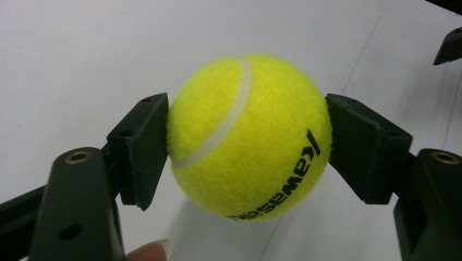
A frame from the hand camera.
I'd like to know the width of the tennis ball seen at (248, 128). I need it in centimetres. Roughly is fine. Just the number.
6

